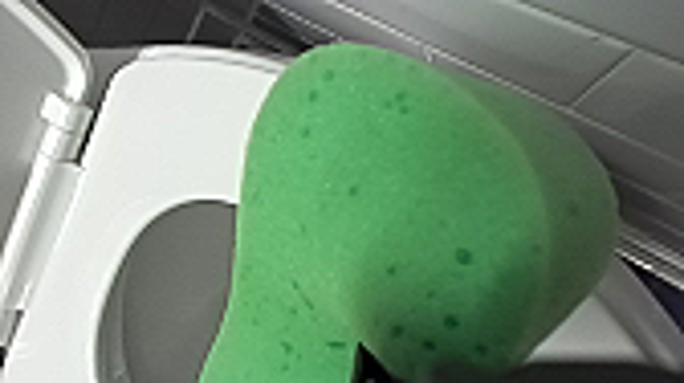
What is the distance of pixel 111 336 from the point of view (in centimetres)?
26.8

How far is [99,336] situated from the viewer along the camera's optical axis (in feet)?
0.863

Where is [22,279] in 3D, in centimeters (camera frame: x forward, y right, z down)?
(26.0, -22.9, 6.2)

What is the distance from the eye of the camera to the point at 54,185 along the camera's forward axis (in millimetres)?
242

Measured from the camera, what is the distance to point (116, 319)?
26.9 cm

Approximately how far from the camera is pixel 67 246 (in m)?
0.252

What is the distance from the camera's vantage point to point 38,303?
26.3 centimetres

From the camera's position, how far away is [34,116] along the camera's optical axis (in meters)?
0.224

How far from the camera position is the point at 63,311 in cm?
26.1

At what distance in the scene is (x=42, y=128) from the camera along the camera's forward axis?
22.8cm
